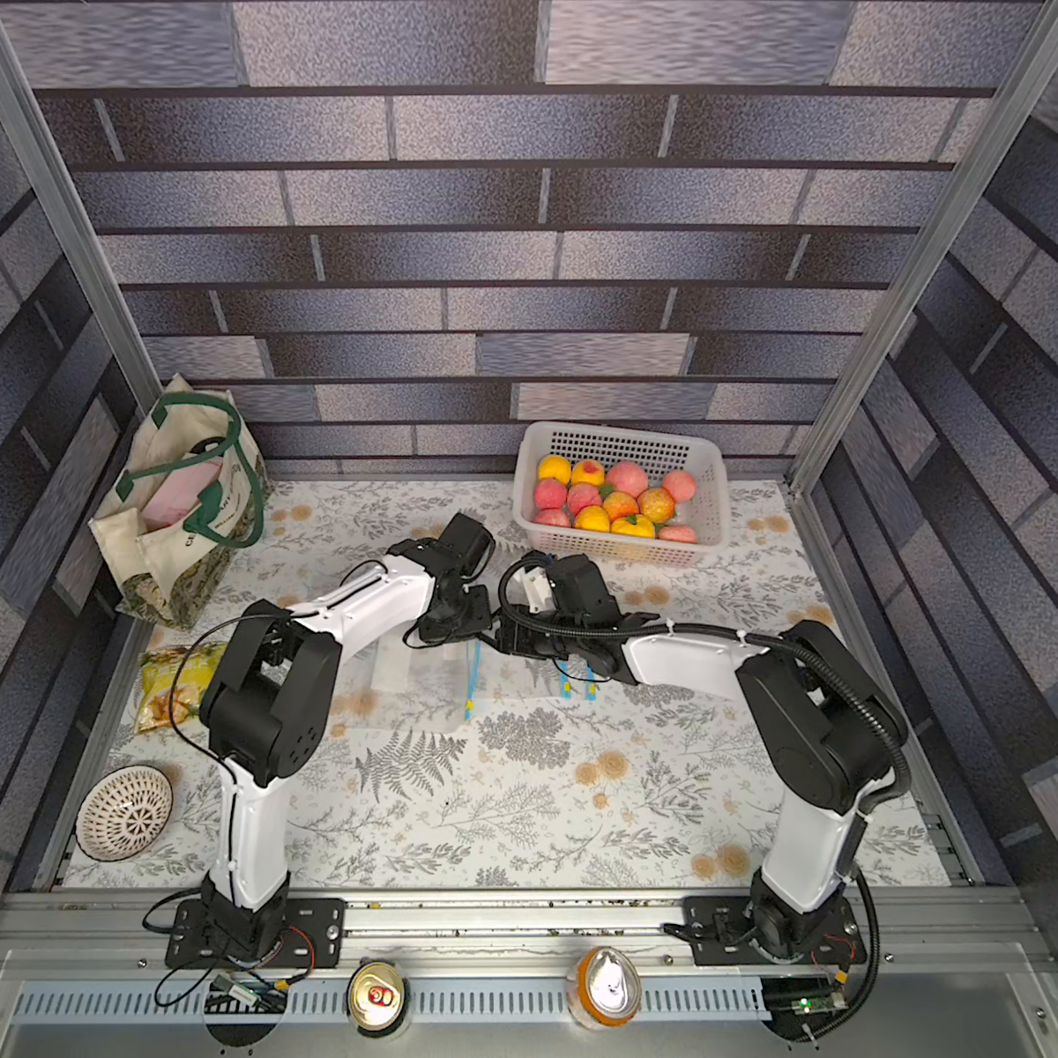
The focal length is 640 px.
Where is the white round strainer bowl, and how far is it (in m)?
(124, 810), 0.831 m
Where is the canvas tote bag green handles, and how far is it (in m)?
(192, 500), 0.922 m
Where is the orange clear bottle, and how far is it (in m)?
(605, 985), 0.625 m
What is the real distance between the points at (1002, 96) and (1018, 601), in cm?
60.8
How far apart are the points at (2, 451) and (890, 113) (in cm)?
117.2
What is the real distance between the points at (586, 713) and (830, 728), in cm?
45.1
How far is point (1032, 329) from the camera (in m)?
0.758
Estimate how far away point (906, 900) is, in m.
0.796
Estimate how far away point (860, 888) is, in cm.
73.8
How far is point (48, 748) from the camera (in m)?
0.857
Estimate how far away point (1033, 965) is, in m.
0.736
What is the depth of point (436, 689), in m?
0.958
